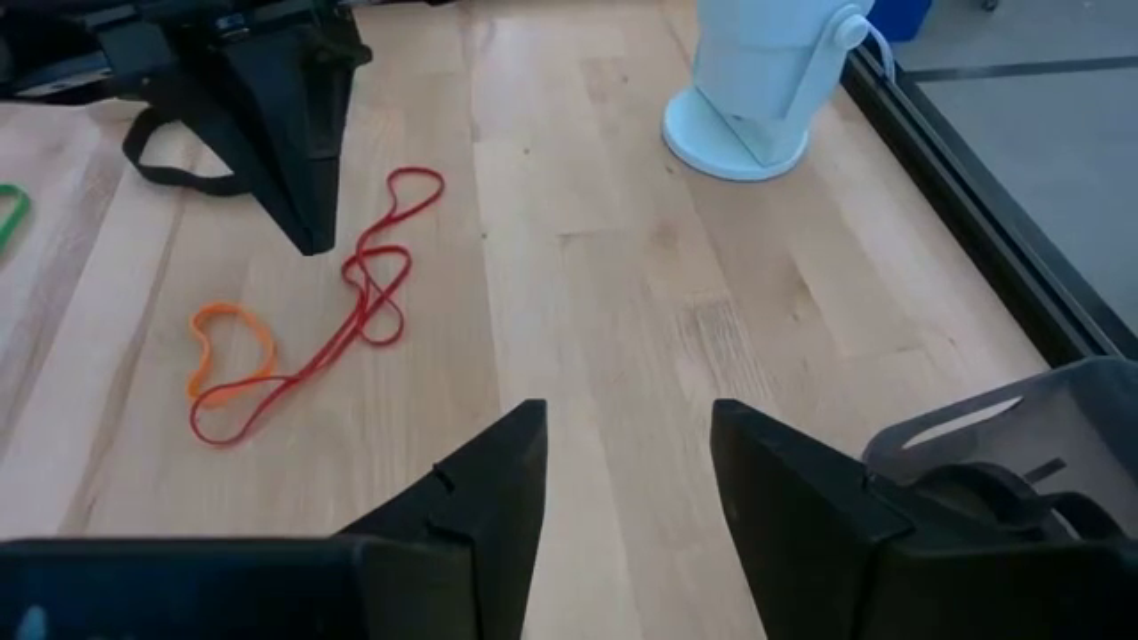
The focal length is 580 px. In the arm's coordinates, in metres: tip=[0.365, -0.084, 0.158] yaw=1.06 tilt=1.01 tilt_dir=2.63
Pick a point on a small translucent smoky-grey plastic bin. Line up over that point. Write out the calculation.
Small translucent smoky-grey plastic bin: at (1049, 427)
Going straight down, the gripper lands at: (592, 605)
Gap right in the image ≈ 0.200 m
Gap up in the image ≈ 0.065 m
Image right, in the arm's axes = (cos(yaw), sin(yaw)) = (cos(1.06), sin(1.06)) = (0.489, 0.872)
Image up, in the arm's axes = (-sin(yaw), cos(yaw)) = (-0.872, 0.489)
Move = gap right × image right + gap up × image up = 0.200 × (0.489, 0.872) + 0.065 × (-0.872, 0.489) = (0.041, 0.206) m
New position = tip + move = (0.365, -0.084) + (0.041, 0.206) = (0.406, 0.122) m
Distance to move = √(0.041² + 0.206²) = 0.210 m
Lined up before moving (within 0.02 m)? 0.210 ≥ 0.02, so no
